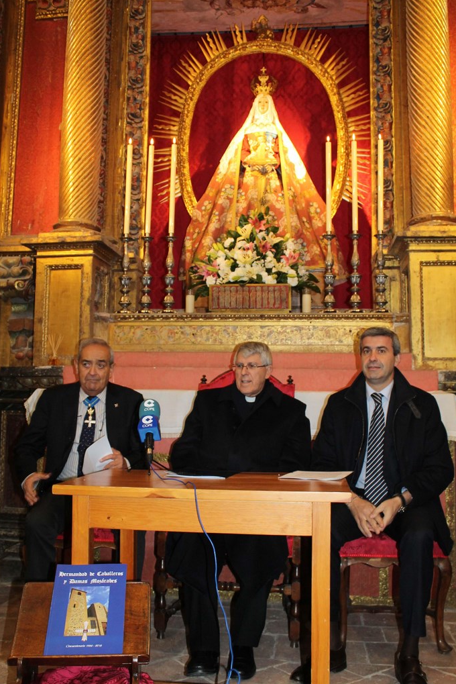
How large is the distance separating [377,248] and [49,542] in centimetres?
302

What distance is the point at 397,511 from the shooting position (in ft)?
8.99

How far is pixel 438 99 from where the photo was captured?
460cm

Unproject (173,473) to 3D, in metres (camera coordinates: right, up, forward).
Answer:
(-0.20, -0.48, 2.43)

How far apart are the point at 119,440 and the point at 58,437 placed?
0.95 ft

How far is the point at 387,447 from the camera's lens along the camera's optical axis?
291cm

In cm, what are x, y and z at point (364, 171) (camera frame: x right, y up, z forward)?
(122, 152, 597)

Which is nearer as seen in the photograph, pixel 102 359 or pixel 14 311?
pixel 102 359

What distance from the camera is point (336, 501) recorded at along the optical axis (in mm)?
2020

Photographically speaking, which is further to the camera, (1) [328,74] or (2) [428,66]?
(1) [328,74]

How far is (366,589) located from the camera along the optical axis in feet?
11.4

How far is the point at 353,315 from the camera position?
13.8 ft

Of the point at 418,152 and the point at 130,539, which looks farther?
the point at 418,152

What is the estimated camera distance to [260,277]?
14.3 ft

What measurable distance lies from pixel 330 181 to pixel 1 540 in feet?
10.4

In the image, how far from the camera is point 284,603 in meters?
3.31

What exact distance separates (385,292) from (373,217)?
2.00 ft

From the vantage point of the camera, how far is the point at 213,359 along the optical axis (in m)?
4.07

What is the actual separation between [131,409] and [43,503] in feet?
1.95

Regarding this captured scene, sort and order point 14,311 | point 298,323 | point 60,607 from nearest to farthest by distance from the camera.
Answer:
point 60,607
point 298,323
point 14,311

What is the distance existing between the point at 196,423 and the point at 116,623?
4.04 ft

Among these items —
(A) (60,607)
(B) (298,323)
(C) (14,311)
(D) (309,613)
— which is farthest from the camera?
(C) (14,311)

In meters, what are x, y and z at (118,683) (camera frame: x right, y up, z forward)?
(-0.31, -0.97, 1.92)
